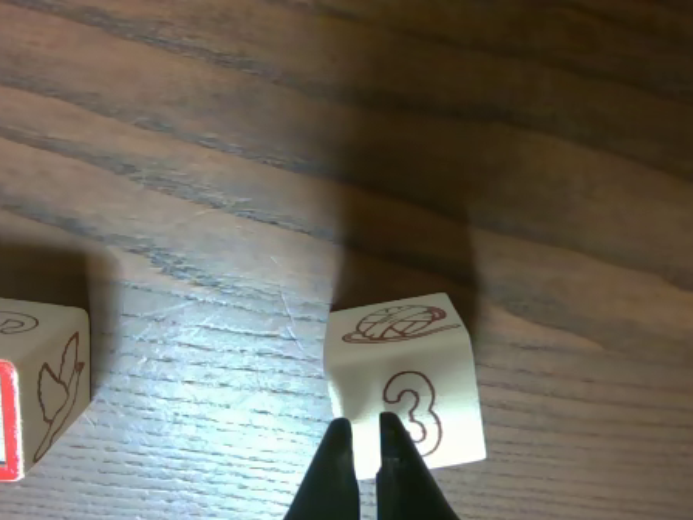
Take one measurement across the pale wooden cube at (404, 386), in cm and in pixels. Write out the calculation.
Actual size ~ 3.2 cm
Edges: (329, 399), (476, 374)
Apparent size = sqrt((476 - 329)**2 + (399 - 374)**2) = 149 px
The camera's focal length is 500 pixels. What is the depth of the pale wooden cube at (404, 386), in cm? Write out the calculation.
Depth = focal length * actual size / apparent size = 500 * 3.2 / 149 = 10.7 cm
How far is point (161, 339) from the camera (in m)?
0.13
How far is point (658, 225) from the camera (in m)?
0.12
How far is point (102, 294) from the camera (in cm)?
12.8
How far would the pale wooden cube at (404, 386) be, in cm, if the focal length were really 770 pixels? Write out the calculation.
Depth = focal length * actual size / apparent size = 770 * 3.2 / 149 = 16.5 cm
